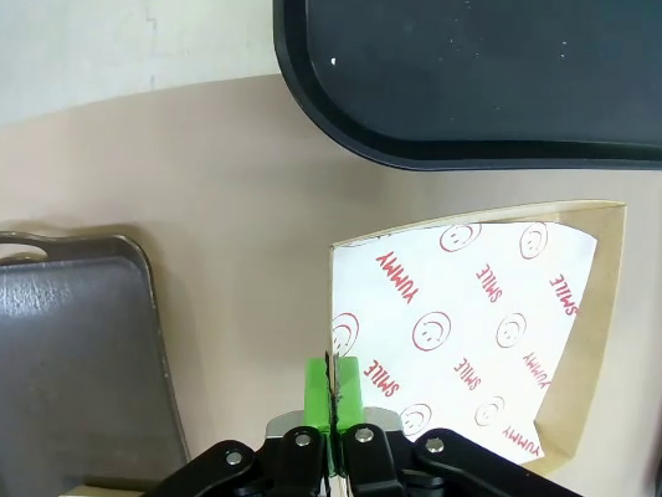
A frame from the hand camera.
Which lies at the greater depth: the point at 272,343 or the point at 349,414?
Answer:
The point at 272,343
Looking at this photo, what's the depth of the empty paper-lined box seen at 493,328? Say it as you would aloud.
Answer:
Seven inches
I need the actual distance from the point at 349,414 to the point at 49,55, not the on-screen one. Say it as you would aloud.
Answer:
Fifteen inches
Quick one: depth of the point at 280,252? Say it as you would aloud.
Answer:
Thirteen inches
What's the camera's distance to the point at 49,55? Say it as you would aloud.
Answer:
Twelve inches
